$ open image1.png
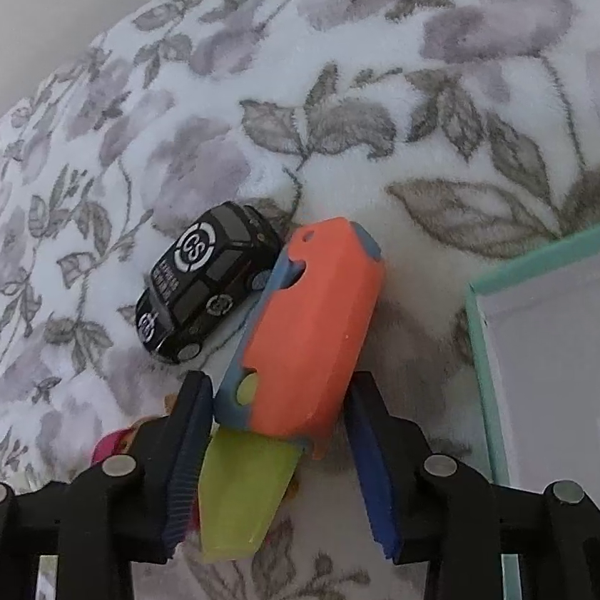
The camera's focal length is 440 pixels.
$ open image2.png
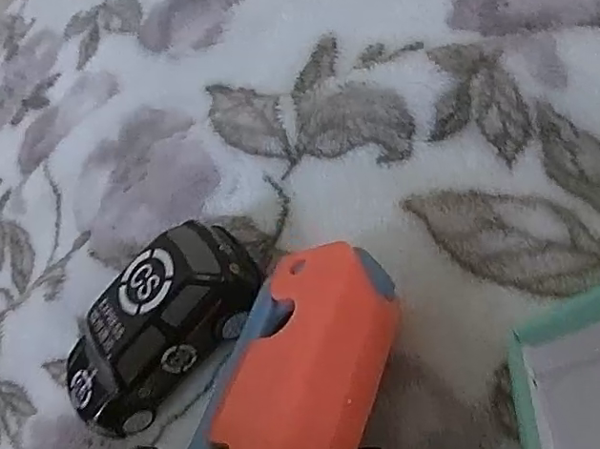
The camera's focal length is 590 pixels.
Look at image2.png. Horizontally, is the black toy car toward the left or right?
Left
